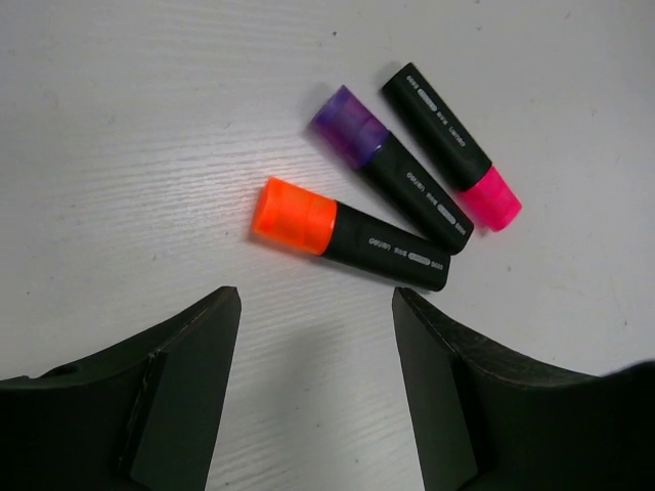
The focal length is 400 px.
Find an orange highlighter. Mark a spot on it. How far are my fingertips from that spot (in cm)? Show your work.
Where the fingertips would meet: at (314, 294), depth ~ 14.9 cm
Orange highlighter: at (297, 217), depth ~ 17.1 cm
Ahead = object depth - fingertip depth = 17.1 - 14.9 = 2.2 cm
Right of the fingertips ~ -0.8 cm
Down from the fingertips ~ -3.1 cm
Distance = sqrt(ahead**2 + right**2 + down**2) = sqrt(2.2**2 + (-0.8)**2 + (-3.1)**2) = 3.9 cm
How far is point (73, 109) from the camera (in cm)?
15.3
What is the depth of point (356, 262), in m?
0.19
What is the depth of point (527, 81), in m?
0.27
